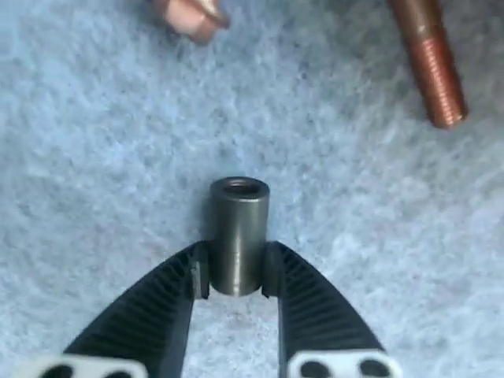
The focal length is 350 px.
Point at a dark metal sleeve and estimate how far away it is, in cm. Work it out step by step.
Position in the image: (239, 233)
Edge pixels: (238, 295), (240, 176)
Apparent size = sqrt((240 - 238)**2 + (295 - 176)**2) = 119 px
Real size ~ 3.7 cm
Distance = focal length * real size / apparent size = 350 * 3.7 / 119 = 10.9 cm
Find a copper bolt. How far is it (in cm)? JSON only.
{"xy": [429, 74], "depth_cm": 9.1}
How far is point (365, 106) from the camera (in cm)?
10.0
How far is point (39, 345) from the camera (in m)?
0.134
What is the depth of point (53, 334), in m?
0.132
